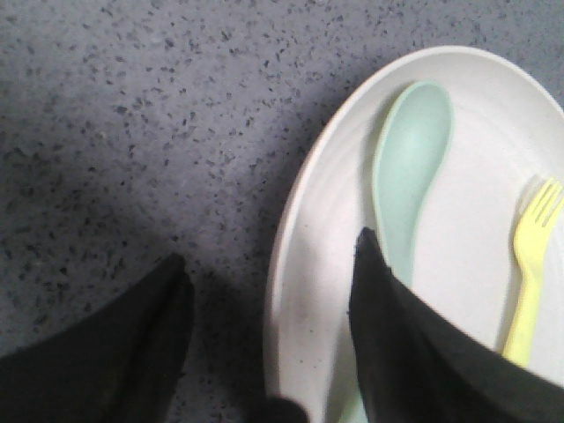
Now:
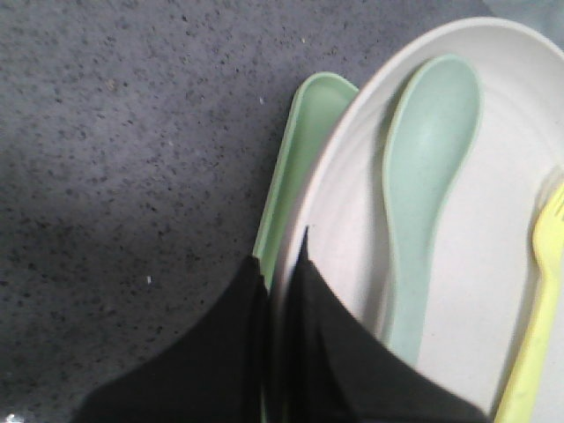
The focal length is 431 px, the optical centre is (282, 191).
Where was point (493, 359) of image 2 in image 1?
out of view
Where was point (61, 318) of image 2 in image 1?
out of view
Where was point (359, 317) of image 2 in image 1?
out of view
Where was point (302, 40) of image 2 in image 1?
out of view
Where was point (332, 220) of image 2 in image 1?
moved
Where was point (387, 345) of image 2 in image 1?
out of view
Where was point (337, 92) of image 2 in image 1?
out of view
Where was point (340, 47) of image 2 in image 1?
out of view
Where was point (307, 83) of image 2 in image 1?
out of view
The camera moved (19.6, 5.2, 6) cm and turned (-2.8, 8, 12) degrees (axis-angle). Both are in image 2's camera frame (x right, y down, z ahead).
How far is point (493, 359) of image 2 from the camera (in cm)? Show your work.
Same point in image 1: out of view, so can't triangulate
Estimated depth ~ 20.1 cm
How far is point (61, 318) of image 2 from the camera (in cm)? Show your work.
Same point in image 1: out of view, so can't triangulate
Estimated depth ~ 17.7 cm
